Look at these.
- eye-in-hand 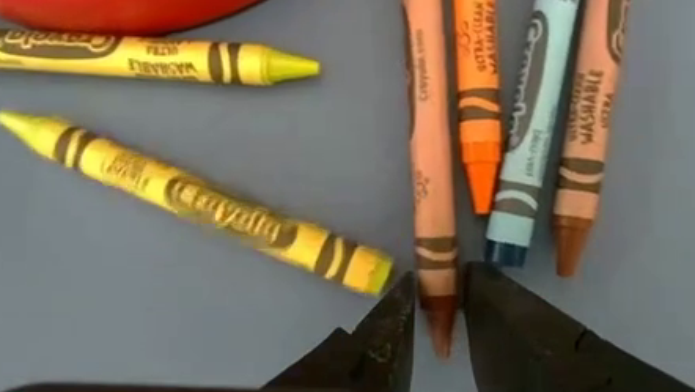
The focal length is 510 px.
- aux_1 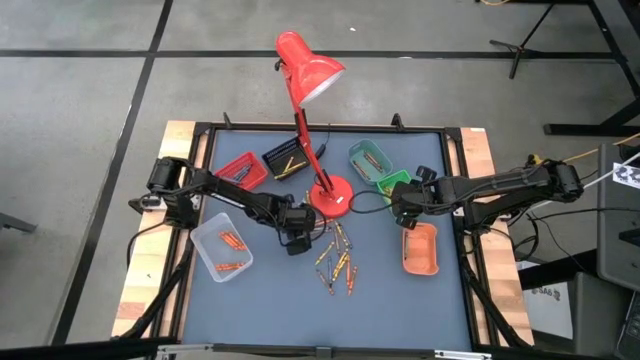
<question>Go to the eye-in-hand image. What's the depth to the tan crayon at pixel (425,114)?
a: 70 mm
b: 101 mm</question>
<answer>b</answer>
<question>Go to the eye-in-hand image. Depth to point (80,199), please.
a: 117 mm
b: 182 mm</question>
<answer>a</answer>
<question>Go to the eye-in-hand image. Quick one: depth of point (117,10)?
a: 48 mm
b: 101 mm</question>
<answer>b</answer>
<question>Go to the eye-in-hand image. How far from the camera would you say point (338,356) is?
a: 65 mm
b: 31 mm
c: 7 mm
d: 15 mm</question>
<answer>a</answer>
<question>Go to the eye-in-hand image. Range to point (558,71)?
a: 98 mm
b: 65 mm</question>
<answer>a</answer>
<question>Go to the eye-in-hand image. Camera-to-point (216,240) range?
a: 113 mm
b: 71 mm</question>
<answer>a</answer>
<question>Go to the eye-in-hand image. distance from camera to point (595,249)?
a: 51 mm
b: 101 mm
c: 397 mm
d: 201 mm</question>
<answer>b</answer>
